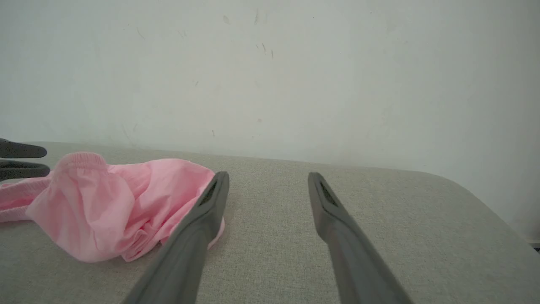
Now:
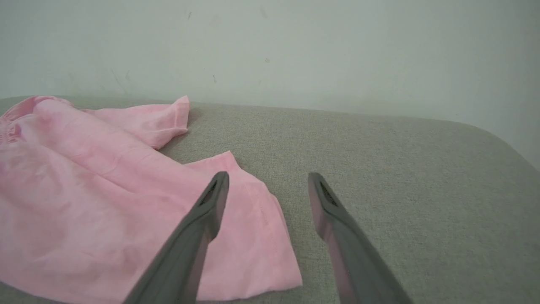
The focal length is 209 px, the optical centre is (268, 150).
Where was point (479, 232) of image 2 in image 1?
[438, 264]
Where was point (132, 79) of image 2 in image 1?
[138, 131]
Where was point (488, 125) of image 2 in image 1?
[454, 175]
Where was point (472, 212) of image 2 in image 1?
[432, 248]
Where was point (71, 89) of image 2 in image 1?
[79, 138]
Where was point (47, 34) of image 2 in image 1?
[67, 90]
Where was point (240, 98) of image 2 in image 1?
[235, 150]
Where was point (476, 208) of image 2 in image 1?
[436, 244]
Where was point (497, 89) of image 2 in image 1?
[454, 144]
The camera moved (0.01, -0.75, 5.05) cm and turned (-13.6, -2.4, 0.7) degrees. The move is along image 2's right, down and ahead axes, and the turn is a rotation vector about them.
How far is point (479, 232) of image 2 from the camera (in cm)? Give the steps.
Same point in image 1: (438, 264)
Lens distortion: too large to triangulate
Depth by eye ~ 18.5 cm
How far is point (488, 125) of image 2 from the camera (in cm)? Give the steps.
Same point in image 1: (454, 175)
Lens distortion: too large to triangulate
Depth by eye ~ 46.0 cm
